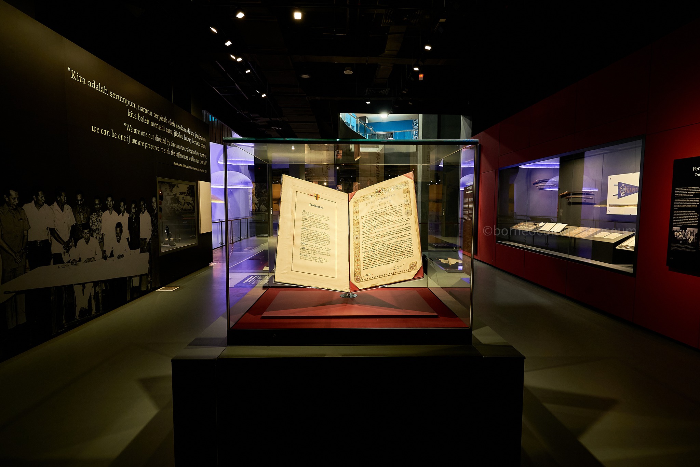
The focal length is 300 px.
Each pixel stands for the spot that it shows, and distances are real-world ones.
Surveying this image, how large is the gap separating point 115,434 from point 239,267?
1404 mm

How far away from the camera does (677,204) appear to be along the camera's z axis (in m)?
2.89

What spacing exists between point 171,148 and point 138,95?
39.5 inches

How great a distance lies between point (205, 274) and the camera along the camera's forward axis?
233 inches

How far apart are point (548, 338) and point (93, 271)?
5.04 metres

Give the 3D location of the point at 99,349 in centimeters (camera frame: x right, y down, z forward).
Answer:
(-231, 107, 276)

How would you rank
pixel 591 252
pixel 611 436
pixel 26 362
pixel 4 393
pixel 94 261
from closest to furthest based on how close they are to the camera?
pixel 611 436 → pixel 4 393 → pixel 26 362 → pixel 94 261 → pixel 591 252

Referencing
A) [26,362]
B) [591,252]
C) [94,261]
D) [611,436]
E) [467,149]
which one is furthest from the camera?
[591,252]

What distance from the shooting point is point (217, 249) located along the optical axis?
8.19 meters

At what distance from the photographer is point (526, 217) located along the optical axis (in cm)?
579

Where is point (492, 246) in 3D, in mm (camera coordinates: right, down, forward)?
(3159, 297, 6648)

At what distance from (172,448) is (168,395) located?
58cm

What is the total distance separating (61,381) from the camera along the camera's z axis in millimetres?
2246

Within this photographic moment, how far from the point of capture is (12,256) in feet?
8.60

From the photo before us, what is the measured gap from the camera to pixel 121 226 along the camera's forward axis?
3.92m

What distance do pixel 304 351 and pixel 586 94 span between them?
196 inches

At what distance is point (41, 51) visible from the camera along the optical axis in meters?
2.85

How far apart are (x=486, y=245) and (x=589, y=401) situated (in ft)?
17.2

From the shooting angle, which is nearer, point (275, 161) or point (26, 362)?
point (275, 161)

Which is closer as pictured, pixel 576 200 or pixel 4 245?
pixel 4 245

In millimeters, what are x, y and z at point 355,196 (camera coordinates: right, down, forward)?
(23, -142, 1162)

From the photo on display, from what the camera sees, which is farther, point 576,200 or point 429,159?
point 576,200

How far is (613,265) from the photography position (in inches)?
146
